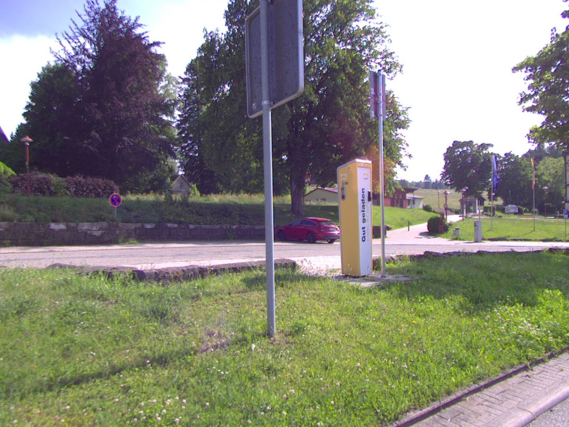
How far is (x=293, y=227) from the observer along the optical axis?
1023 inches

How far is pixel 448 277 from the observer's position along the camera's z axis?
24.0 ft

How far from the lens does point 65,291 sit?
4563 mm

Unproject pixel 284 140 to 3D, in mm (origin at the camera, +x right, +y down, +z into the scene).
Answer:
(-12, -4768, 29445)

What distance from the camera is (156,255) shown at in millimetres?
13845

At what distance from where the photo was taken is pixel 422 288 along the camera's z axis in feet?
21.0

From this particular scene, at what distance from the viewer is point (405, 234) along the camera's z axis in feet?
117

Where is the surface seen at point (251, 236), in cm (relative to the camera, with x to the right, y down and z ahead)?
(-214, 140, 2718)

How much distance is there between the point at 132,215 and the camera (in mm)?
23374

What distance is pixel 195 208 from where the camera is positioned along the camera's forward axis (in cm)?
2814

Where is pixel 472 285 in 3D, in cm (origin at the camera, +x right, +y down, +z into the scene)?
(293, 108, 688)

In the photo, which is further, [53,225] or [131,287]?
[53,225]

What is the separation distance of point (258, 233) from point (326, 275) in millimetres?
20801

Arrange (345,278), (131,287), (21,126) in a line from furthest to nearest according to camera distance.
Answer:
(21,126)
(345,278)
(131,287)

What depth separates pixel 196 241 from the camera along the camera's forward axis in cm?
2242

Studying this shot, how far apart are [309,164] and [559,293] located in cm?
2581

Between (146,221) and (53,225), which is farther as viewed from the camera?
(146,221)

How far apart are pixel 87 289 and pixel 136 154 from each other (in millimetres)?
47619

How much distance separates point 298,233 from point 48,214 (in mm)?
13332

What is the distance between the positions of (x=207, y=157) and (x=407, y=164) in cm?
2002

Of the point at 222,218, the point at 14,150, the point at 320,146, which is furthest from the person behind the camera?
the point at 14,150

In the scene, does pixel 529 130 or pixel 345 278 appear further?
pixel 529 130

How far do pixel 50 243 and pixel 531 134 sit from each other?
19.1 m
